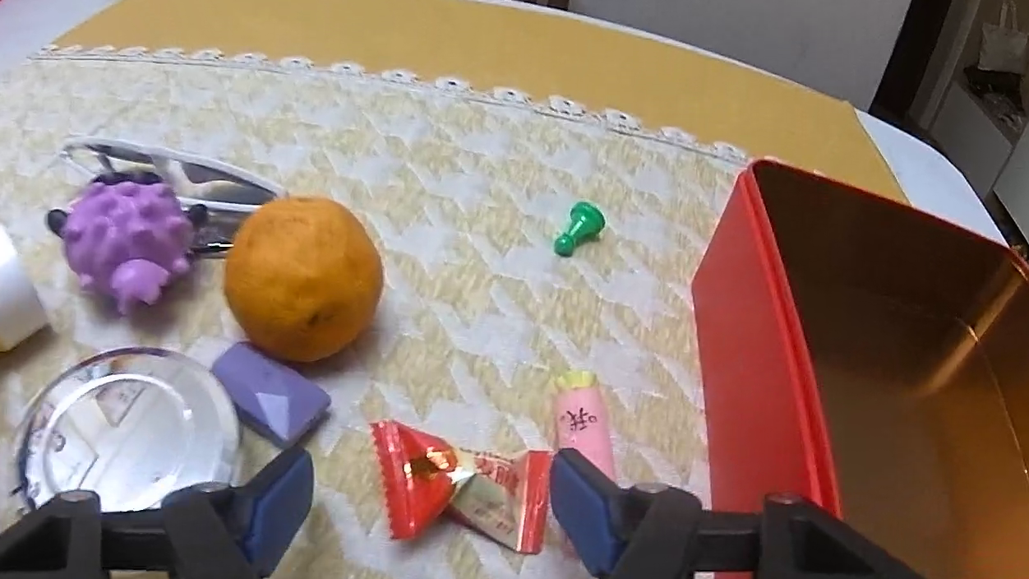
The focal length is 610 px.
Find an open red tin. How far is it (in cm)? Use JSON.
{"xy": [754, 382], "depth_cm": 17.3}
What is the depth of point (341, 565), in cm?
16.5
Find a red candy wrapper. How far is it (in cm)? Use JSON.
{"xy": [462, 489], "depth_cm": 16.6}
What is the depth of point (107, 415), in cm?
16.3
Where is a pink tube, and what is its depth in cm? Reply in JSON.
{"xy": [583, 423], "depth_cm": 18.7}
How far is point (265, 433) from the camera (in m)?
0.19
